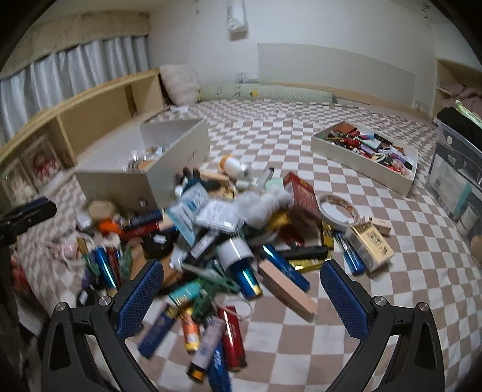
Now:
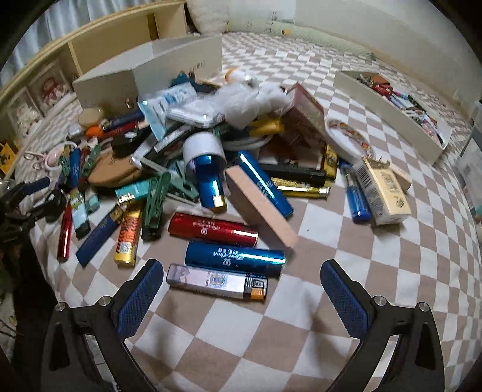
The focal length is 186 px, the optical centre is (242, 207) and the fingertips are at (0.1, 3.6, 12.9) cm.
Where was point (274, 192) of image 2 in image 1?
[294, 274]
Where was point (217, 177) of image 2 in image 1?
[249, 270]
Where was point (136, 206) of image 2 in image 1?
[189, 304]
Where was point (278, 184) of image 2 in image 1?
[294, 265]
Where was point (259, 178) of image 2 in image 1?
[282, 266]
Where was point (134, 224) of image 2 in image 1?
[191, 317]
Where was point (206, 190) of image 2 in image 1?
[245, 283]
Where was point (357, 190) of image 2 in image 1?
[351, 251]
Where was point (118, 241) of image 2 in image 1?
[184, 334]
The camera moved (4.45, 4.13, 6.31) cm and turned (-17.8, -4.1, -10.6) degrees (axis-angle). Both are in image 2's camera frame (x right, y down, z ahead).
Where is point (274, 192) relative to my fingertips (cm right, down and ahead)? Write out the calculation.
Same point in image 1: (294, 274)
Lens distortion: too large to triangulate
Depth ≈ 17.3 cm
Right of the camera = (x - centre x) * depth / focal length = (274 - 242) * 17.3 / 186 = 3.0 cm
Down from the camera = (y - centre y) * depth / focal length = (192 - 207) * 17.3 / 186 = -1.4 cm
From the fingertips = (right, down, depth) - fingertips = (3.0, -1.4, 17.3) - (0.1, 3.6, 12.9) = (2.9, -5.0, 4.4) cm
If I closed now, would that point be between the fingertips? no
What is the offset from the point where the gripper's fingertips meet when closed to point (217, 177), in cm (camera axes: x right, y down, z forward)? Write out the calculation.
Same point in image 1: (249, 270)
Lens distortion: small
With the camera's turn undone = (249, 270) rotated by (17.8, 4.1, 10.6) degrees = (256, 212)
Shift in x = 256 - 217 = 39 px
Pixels from centre = 256 - 242 = 14 px
Depth = (focal length * move right - pixels from centre * move ahead) / shift = (186 * 4.45 - 14 * 6.31) / 39 = (827.7 - 88.34) / 39 = 739.36 / 39 = 19.0 cm
Right of the camera = (x - centre x) * depth / focal length = (217 - 242) * 19.0 / 186 = -2.6 cm
Down from the camera = (y - centre y) * depth / focal length = (177 - 207) * 19.0 / 186 = -3.1 cm
From the fingertips = (right, down, depth) - fingertips = (-2.6, -3.1, 19.0) - (0.1, 3.6, 12.9) = (-2.7, -6.7, 6.1) cm
If I closed now, would that point be between the fingertips? no
